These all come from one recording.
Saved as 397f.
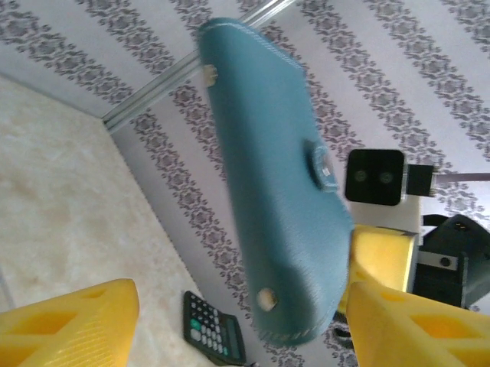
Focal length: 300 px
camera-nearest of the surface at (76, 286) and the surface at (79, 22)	The surface at (76, 286)
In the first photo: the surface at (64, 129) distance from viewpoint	22.4 inches
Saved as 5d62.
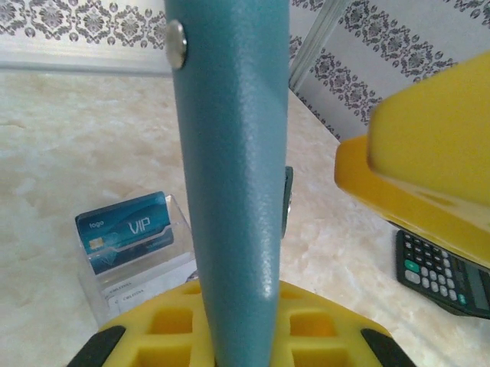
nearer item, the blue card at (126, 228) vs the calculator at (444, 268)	The blue card
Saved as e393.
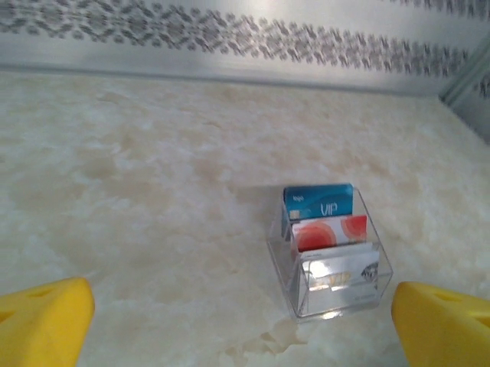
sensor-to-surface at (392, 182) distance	18.7 inches
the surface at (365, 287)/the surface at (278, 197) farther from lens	The surface at (278, 197)
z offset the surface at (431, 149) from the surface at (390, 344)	10.5 inches
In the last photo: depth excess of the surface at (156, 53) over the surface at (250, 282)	8.0 inches
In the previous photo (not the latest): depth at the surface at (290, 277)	15.5 inches
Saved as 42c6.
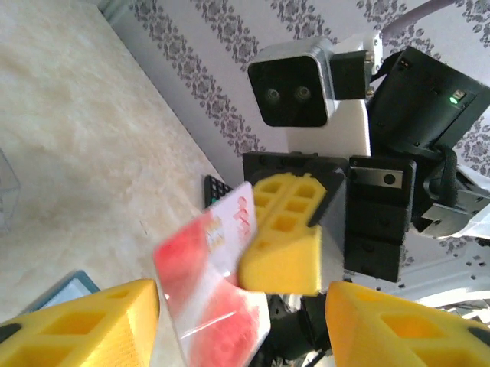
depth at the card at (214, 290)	4.4 inches
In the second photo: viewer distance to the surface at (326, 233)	18.7 inches
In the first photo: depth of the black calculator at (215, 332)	22.9 inches
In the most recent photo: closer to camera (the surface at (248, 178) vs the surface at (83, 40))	The surface at (248, 178)
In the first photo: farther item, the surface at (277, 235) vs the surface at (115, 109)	The surface at (115, 109)
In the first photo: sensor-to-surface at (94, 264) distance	16.8 inches
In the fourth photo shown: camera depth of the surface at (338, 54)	5.8 inches
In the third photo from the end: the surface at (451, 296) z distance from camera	17.7 inches
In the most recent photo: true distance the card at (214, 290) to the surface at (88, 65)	20.9 inches
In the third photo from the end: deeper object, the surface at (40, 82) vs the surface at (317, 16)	The surface at (317, 16)
